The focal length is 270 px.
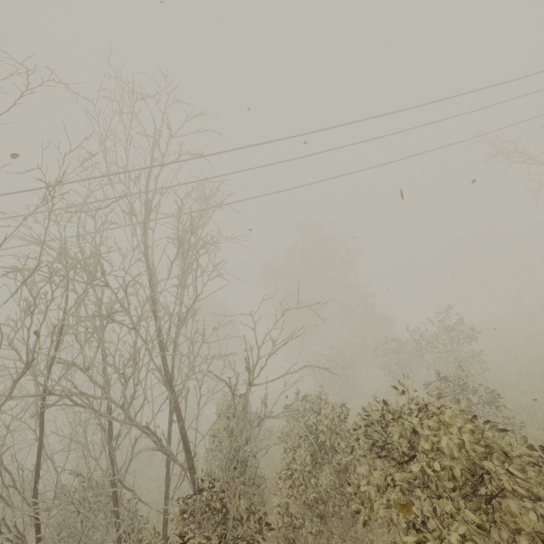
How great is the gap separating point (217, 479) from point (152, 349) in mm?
3551

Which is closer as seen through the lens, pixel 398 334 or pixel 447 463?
pixel 447 463

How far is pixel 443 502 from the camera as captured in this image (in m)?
3.60

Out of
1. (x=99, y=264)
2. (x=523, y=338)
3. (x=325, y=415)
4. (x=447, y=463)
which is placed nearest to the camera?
(x=447, y=463)

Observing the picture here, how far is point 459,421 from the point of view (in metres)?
3.88

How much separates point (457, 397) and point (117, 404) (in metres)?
9.74

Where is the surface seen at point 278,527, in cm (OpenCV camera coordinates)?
(15, 601, 640)

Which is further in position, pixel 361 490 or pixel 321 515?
pixel 321 515

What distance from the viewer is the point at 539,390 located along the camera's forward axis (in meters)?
11.0

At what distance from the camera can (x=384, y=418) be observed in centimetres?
494

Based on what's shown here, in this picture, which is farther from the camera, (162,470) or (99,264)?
(162,470)

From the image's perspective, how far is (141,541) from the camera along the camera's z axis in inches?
222

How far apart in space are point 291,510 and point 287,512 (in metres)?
0.30

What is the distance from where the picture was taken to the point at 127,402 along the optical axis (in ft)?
22.0

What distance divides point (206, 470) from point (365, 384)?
21060 millimetres

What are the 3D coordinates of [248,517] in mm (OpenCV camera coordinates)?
(-479, 5026, 5574)

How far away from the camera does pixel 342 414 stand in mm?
8500

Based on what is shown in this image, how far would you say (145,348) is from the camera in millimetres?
6723

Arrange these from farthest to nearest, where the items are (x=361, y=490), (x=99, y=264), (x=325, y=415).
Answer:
(x=325, y=415) > (x=99, y=264) > (x=361, y=490)

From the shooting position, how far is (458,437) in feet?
12.1

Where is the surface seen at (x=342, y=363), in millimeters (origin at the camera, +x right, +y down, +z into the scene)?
(5386, 7018, 20891)

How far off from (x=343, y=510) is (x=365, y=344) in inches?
750
